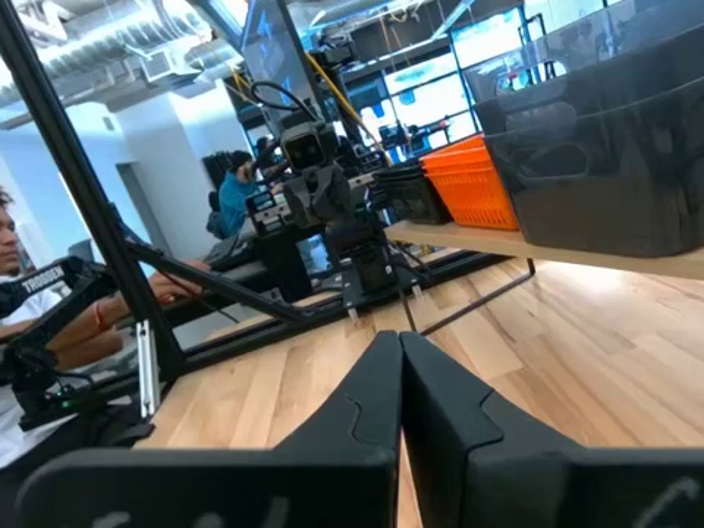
Prompt: Is the separation between the spot at (547,137) and the camera under 50 cm?
Response: yes

Prompt: So which is further, the spot at (238,267) or the spot at (514,118)? Tell me briefly.
Response: Looks like the spot at (238,267).

Prompt: Where along the depth axis is the spot at (665,370), counting from the camera in centimetres? Tell me briefly.
Response: Estimated at 37.9 cm.

Prompt: Tell me the distance from the viewpoint to the spot at (628,368). In centimetres, please. Tell me briefly.
Response: Roughly 39.7 cm from the viewpoint.

